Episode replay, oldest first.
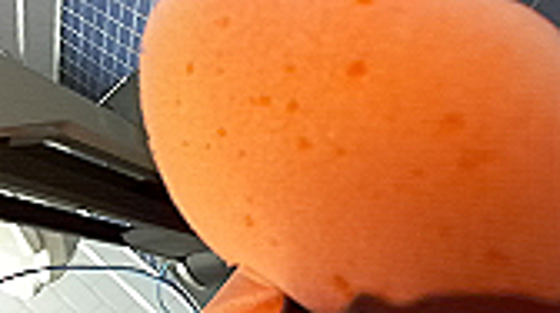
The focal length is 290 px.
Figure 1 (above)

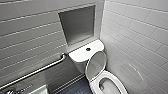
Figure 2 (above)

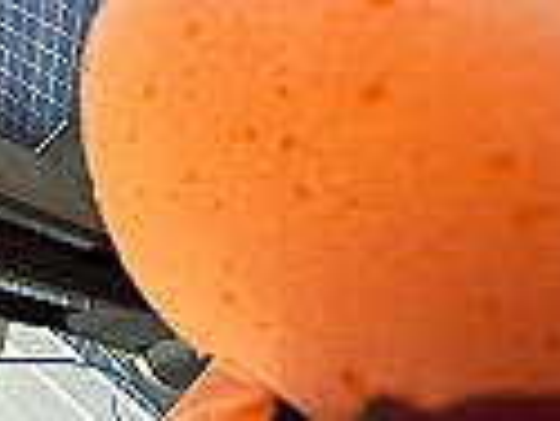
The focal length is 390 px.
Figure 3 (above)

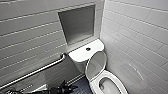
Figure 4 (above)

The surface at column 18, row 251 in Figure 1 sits 51.9 centimetres from the camera.
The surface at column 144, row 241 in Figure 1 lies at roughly 30.9 centimetres from the camera.
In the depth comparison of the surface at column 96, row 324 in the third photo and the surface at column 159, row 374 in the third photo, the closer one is the surface at column 96, row 324 in the third photo.
